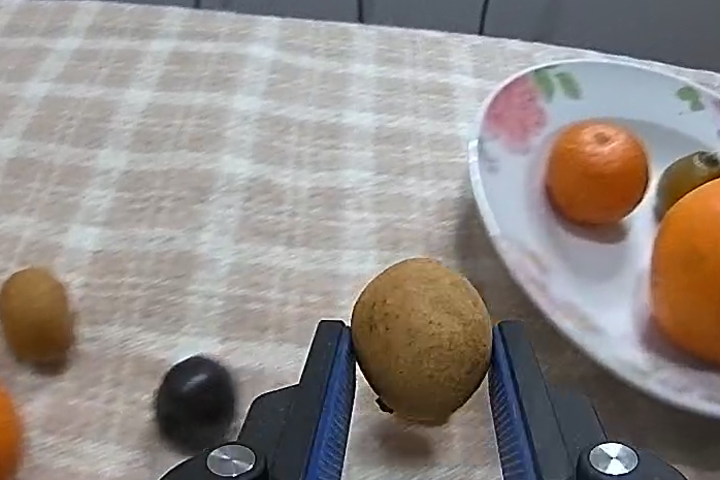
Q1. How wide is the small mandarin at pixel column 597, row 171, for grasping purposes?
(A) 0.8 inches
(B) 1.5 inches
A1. B

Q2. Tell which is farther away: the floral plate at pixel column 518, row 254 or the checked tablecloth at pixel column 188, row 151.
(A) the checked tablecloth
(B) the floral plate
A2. A

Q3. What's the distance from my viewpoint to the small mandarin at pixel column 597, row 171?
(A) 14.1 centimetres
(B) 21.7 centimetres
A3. B

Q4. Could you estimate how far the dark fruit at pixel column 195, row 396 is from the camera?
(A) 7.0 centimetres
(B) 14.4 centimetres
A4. B

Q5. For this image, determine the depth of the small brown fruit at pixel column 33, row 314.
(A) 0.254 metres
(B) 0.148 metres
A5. B

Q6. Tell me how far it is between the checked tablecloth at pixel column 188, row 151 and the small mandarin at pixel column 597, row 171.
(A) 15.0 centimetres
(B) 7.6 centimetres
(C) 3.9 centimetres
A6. A

